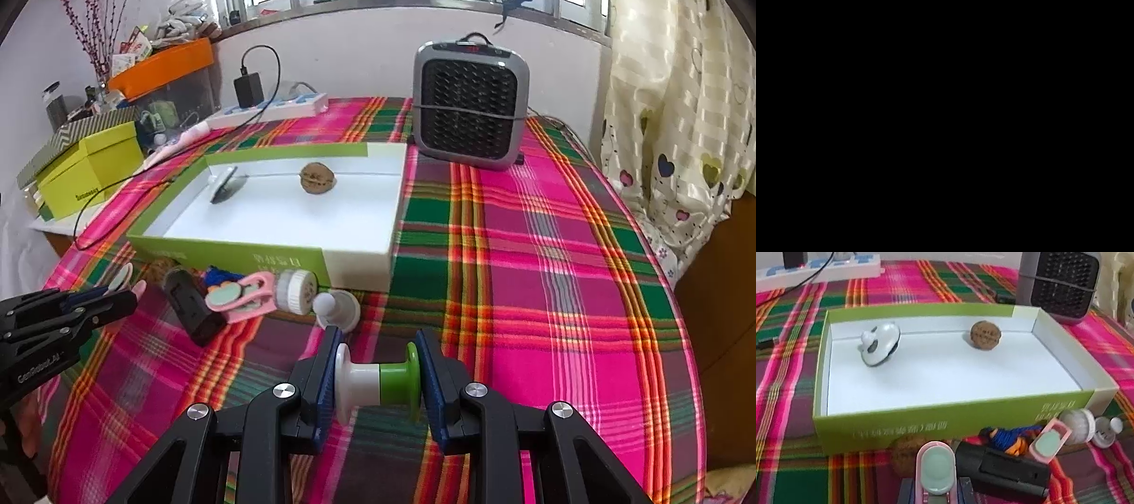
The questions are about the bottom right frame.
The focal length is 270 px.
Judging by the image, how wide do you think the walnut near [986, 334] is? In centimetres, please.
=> roughly 3.1 centimetres
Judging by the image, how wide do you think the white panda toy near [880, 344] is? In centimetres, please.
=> roughly 4.0 centimetres
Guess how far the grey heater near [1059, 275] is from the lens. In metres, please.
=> roughly 0.297 metres
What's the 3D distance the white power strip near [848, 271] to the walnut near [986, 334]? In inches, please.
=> roughly 11.0 inches
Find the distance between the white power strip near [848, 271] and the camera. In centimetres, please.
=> roughly 38.6 centimetres
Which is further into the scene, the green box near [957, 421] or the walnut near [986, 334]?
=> the walnut
